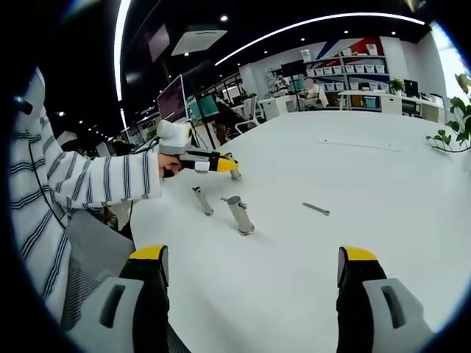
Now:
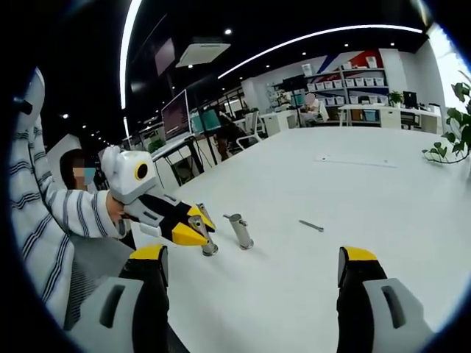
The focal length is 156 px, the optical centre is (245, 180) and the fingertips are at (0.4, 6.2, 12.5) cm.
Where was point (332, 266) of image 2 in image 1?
[333, 262]
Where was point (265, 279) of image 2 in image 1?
[267, 267]
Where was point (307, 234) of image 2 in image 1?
[310, 218]
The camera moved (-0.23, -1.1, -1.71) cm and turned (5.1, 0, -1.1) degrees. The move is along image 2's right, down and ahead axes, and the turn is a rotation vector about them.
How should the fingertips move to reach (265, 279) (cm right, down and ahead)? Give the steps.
In image 1: (267, 267)
Lens distortion: too large to triangulate
Depth ≈ 18.0 cm
Right of the camera ≈ 2.7 cm
Down from the camera ≈ 13.6 cm
Offset = (right, down, depth) - fingertips = (2.7, 13.6, 18.0) - (0.4, 6.2, 12.5) = (2.3, 7.4, 5.5) cm
Would closing now pinch that exact spot? no
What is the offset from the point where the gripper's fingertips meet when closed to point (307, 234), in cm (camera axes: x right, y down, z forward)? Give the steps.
In image 1: (310, 218)
Lens distortion: small
With the camera's turn undone = (310, 218) rotated by (-5.1, 0, 1.1) degrees = (311, 234)
Parallax in x = 311 - 307 = 4 px, too small to triangulate
Depth ≈ 23.2 cm
Right of the camera ≈ 10.1 cm
Down from the camera ≈ 9.0 cm
Offset = (right, down, depth) - fingertips = (10.1, 9.0, 23.2) - (0.4, 6.2, 12.5) = (9.7, 2.8, 10.7) cm
Would closing now pinch that exact spot? no
